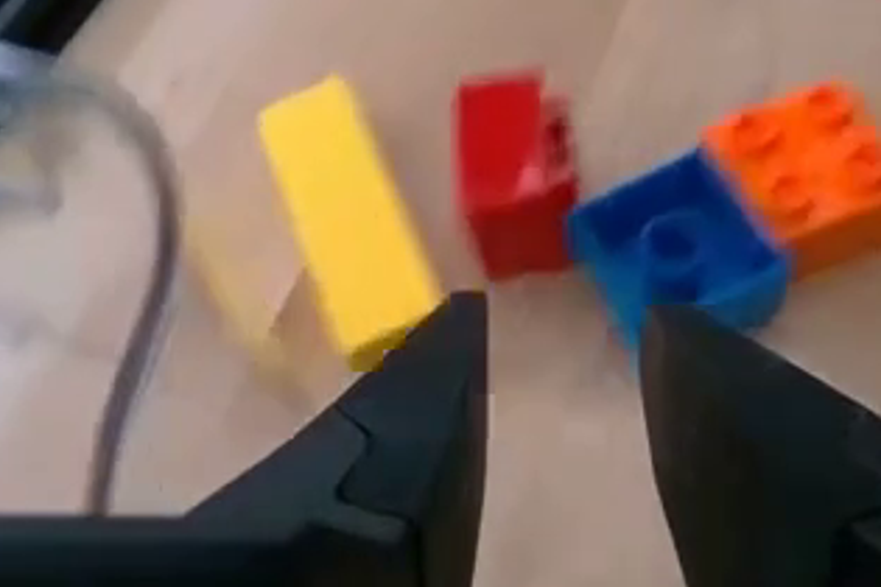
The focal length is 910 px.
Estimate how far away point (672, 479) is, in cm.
9.3
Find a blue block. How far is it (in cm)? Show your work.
Location: (669, 241)
Opposite edges: (605, 297), (752, 224)
Size in pixels = sqrt((752 - 605)^2 + (297 - 224)^2) = 164 px
Real size ≈ 3.2 cm
Depth = focal length * real size / size in pixels = 910 * 3.2 / 164 = 17.8 cm
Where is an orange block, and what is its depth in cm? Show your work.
Location: (804, 155)
Opposite edges: (768, 103), (870, 251)
Size in pixels = sqrt((870 - 768)^2 + (251 - 103)^2) = 180 px
Real size ≈ 3.6 cm
Depth = focal length * real size / size in pixels = 910 * 3.6 / 180 = 18.2 cm
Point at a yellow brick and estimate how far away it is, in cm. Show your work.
Location: (376, 283)
Opposite edges: (301, 243), (401, 200)
Size in pixels = sqrt((401 - 301)^2 + (243 - 200)^2) = 109 px
Real size ≈ 2.4 cm
Depth = focal length * real size / size in pixels = 910 * 2.4 / 109 = 20.0 cm
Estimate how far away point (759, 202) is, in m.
0.18
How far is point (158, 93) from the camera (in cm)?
25.5
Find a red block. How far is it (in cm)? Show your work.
Location: (513, 129)
Opposite edges: (507, 75), (525, 273)
Size in pixels = sqrt((525 - 507)^2 + (273 - 75)^2) = 199 px
Real size ≈ 4.2 cm
Depth = focal length * real size / size in pixels = 910 * 4.2 / 199 = 19.2 cm
